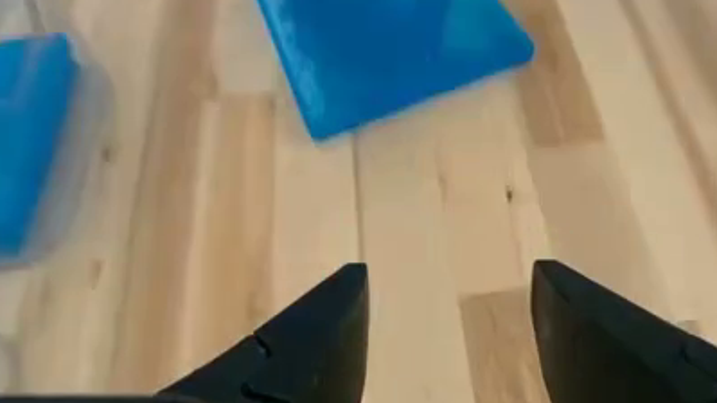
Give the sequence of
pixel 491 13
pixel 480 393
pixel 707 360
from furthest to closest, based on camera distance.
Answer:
pixel 491 13 > pixel 480 393 > pixel 707 360

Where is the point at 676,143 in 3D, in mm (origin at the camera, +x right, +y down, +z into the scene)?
(168, -31, 294)

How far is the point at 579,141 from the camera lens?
1.005ft

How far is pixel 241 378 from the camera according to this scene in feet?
0.214

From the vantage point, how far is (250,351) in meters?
0.072

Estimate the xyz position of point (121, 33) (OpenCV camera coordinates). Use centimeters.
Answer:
(-16.8, -12.0, 42.2)

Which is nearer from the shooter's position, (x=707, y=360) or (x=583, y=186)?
(x=707, y=360)

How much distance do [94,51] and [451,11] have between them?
0.249 m

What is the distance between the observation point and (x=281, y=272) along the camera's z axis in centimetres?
29.6

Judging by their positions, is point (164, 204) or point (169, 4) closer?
point (164, 204)

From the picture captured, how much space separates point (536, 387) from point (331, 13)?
268mm

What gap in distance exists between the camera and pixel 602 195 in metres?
0.286

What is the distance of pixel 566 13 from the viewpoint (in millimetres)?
359

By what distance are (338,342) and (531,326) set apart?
0.201 meters

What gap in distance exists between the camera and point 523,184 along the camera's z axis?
0.978 ft

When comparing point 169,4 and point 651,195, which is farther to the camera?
point 169,4

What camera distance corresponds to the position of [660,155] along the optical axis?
11.50 inches

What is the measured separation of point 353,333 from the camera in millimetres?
88

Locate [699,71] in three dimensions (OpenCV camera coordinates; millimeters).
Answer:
(196, -75, 317)

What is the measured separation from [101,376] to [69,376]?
0.017 meters

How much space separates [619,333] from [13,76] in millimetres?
389

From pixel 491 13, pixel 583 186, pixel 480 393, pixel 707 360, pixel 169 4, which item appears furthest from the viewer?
pixel 169 4

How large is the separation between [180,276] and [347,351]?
23.8 cm
